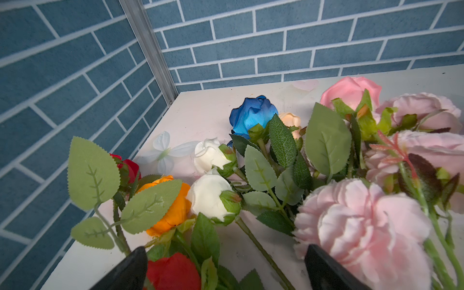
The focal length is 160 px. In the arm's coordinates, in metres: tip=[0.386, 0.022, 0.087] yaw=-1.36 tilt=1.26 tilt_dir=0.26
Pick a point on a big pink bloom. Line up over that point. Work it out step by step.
Big pink bloom: pixel (418, 140)
Spot straight below the gripper: (240, 276)
Error right in the picture ≈ 0.152 m
Error up in the picture ≈ 0.066 m
Picture right, in the arm's axes = (cos(yaw), sin(yaw)) = (cos(-1.36), sin(-1.36)) = (0.209, -0.978)
Picture up, in the arm's axes = (-sin(yaw), cos(yaw)) = (0.978, 0.209)
Move = error right × picture right + error up × picture up = 0.152 × (0.209, -0.978) + 0.066 × (0.978, 0.209) = (0.096, -0.135) m
Target = tip + move = (0.386, 0.022) + (0.096, -0.135) = (0.482, -0.113) m
Distance to move = √(0.096² + (-0.135)²) = 0.166 m
Lined up already (within 0.02 m)? 0.166 ≥ 0.02, so no
